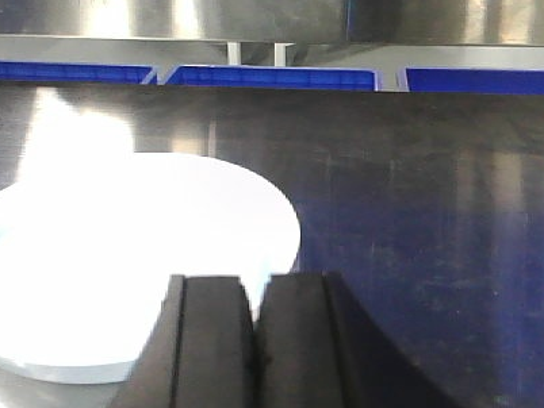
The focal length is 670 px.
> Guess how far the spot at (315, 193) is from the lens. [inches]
about 17.0 in
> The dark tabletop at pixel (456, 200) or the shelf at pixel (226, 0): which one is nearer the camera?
the dark tabletop
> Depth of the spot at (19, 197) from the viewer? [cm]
about 39.5 cm
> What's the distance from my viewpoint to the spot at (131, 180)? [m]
about 0.429 m
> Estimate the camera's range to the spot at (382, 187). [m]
about 0.437 m
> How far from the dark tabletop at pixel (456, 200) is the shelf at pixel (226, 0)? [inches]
about 9.9 in
